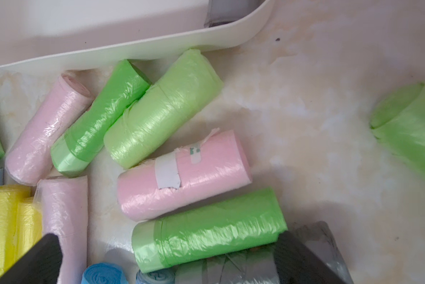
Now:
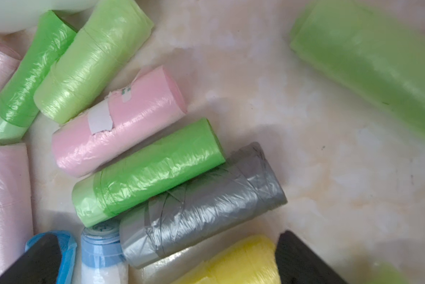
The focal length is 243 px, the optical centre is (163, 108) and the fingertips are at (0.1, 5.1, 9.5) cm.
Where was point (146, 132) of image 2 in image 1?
[210, 192]
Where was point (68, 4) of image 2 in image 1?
[143, 56]
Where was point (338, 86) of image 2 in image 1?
[420, 176]
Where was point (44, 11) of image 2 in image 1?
[119, 60]
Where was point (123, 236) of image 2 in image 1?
out of view
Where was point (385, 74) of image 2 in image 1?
out of view
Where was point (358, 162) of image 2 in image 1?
out of view
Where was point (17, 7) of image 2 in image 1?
[96, 56]
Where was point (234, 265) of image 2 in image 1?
out of view
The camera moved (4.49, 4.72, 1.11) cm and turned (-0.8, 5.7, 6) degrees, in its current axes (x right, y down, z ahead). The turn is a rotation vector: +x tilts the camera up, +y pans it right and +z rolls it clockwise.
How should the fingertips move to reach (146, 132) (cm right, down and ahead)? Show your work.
In image 1: (210, 192)
Lens distortion: small, but non-square pixels can throw off triangulation
Estimated depth ≈ 22.0 cm
Right of the camera ≈ -1.5 cm
Down from the camera ≈ 2.0 cm
From the fingertips = (right, down, depth) - fingertips = (-1.5, 2.0, 22.0) - (0.1, 5.1, 9.5) = (-1.6, -3.1, 12.5) cm
Is that point where the fingertips would close? no
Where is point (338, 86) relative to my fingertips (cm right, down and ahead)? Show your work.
In image 1: (420, 176)
Lens distortion: small, but non-square pixels can throw off triangulation
Estimated depth ≈ 21.4 cm
Right of the camera ≈ 15.5 cm
Down from the camera ≈ -1.8 cm
From the fingertips = (right, down, depth) - fingertips = (15.5, -1.8, 21.4) - (0.1, 5.1, 9.5) = (15.4, -6.9, 11.9) cm
Is that point where the fingertips would close? no
